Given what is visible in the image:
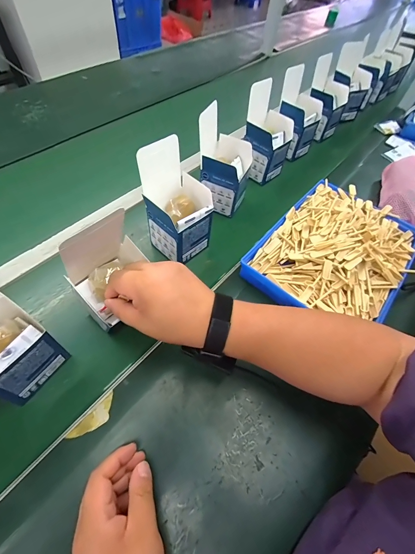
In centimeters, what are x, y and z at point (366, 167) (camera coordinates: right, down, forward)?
(42.5, -29.2, 72.2)

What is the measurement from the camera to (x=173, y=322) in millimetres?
283

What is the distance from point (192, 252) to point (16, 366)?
1.001 feet

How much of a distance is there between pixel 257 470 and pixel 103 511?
0.588 feet

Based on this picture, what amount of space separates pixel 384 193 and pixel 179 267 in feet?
2.023

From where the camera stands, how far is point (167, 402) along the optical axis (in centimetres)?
36.6

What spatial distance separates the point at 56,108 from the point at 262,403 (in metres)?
0.900

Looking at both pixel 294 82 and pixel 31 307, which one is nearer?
pixel 31 307

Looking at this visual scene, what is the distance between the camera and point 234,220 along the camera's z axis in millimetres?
585

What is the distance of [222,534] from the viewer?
294mm

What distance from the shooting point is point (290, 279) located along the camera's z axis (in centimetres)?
46.6

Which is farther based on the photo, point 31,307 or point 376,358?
point 31,307

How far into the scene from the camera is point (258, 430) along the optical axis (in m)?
0.357

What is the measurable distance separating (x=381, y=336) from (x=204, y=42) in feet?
4.861

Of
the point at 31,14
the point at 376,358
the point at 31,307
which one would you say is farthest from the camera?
the point at 31,14

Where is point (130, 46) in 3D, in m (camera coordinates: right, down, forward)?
(-0.575, -1.713, 2.007)

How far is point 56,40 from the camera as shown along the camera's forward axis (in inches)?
66.14

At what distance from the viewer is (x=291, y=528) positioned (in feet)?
0.971

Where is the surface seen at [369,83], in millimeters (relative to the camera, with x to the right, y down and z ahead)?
(498, -597, 832)

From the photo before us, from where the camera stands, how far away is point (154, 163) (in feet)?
1.340

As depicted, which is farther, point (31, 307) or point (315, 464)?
point (31, 307)

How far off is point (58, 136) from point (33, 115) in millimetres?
120

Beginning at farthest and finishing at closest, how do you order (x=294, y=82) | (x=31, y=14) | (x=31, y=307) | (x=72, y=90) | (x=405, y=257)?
1. (x=31, y=14)
2. (x=72, y=90)
3. (x=294, y=82)
4. (x=405, y=257)
5. (x=31, y=307)
